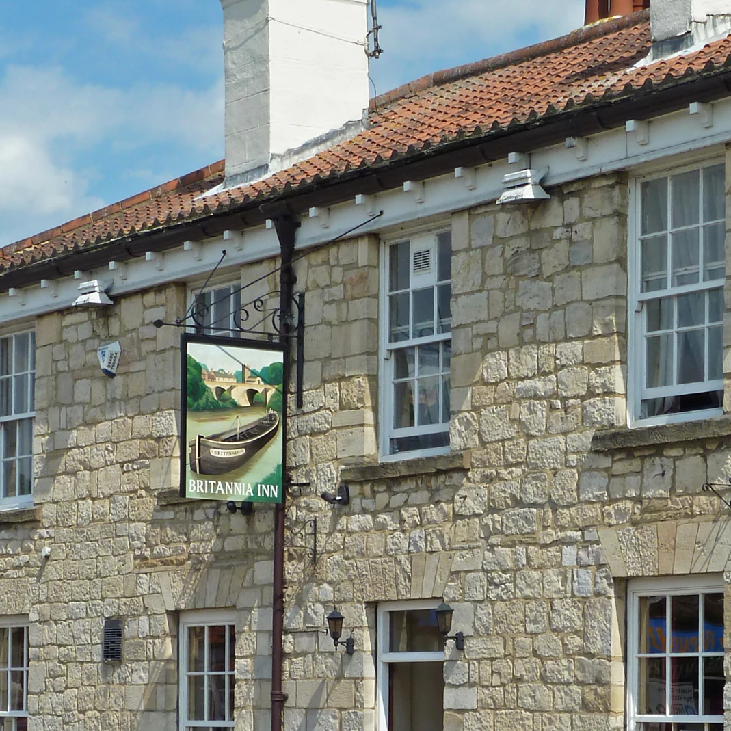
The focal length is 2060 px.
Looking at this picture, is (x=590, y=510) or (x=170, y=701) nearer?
(x=590, y=510)

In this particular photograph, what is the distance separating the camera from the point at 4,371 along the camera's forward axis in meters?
20.8

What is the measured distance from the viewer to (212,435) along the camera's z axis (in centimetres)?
1598

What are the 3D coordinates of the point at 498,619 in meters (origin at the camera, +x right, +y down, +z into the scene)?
(0.94, 1.80, 14.62)

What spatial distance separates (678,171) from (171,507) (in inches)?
247

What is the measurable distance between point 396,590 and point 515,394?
1907 mm

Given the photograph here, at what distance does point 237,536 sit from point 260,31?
16.6 ft

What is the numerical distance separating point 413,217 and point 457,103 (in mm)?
2173

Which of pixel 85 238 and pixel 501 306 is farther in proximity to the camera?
pixel 85 238

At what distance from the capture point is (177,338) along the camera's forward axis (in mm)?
18154

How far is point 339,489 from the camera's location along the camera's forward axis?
1617cm

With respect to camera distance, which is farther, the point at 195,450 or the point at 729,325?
the point at 195,450

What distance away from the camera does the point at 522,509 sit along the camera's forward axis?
14489 millimetres

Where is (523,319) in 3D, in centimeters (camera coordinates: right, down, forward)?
(113, -33, 1469)

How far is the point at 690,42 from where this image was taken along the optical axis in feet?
48.3

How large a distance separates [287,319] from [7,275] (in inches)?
170

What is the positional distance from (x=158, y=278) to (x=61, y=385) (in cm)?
184

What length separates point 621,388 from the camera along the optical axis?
13.9 m

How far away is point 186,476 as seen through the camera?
15.7 metres

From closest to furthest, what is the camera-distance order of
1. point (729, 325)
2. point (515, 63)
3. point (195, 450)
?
1. point (729, 325)
2. point (195, 450)
3. point (515, 63)

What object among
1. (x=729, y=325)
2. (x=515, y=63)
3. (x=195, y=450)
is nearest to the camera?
(x=729, y=325)

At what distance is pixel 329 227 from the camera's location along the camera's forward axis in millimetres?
16574

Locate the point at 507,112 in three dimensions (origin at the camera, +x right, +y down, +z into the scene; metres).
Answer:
(1.07, -1.90, 15.46)
